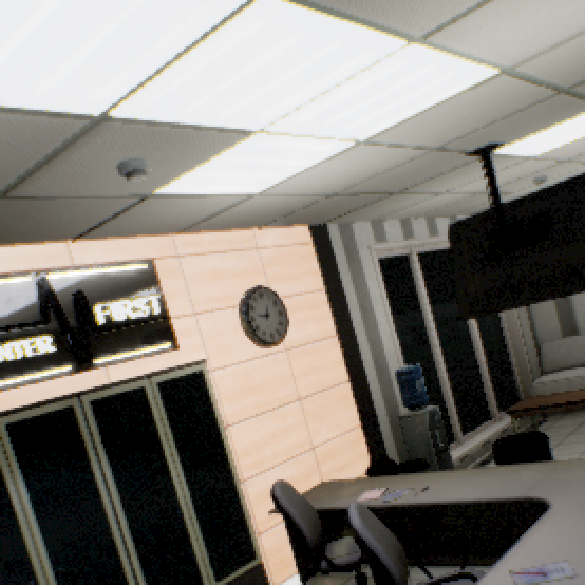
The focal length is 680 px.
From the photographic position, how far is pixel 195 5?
241 cm

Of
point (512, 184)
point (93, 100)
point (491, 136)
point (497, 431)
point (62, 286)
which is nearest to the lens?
point (93, 100)

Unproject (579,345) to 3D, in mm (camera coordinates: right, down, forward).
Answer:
(4495, 883, 10421)

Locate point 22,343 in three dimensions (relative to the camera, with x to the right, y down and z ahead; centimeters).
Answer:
(-179, 37, 456)

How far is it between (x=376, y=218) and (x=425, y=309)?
5.27 ft

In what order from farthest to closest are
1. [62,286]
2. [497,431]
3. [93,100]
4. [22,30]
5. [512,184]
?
[497,431] → [512,184] → [62,286] → [93,100] → [22,30]

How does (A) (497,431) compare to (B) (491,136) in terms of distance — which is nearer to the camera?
(B) (491,136)

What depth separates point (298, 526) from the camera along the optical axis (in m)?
4.56

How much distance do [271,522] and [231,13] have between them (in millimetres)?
4460

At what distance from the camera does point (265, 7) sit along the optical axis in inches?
100

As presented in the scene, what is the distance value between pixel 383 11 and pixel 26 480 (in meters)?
3.03

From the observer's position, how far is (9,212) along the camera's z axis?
13.2 feet

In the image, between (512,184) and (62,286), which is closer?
(62,286)

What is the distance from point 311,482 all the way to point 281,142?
3.49m

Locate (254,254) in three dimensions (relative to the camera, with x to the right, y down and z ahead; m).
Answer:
(-0.35, -0.30, 6.60)

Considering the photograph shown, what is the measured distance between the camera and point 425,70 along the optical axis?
362cm

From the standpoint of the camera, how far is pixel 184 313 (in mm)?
5764

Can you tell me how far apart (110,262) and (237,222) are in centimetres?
123

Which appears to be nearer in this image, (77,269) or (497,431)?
(77,269)

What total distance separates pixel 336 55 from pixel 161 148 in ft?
3.48

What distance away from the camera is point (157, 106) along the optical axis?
313cm

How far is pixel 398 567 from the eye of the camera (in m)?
3.33

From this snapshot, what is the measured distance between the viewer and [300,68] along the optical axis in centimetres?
316
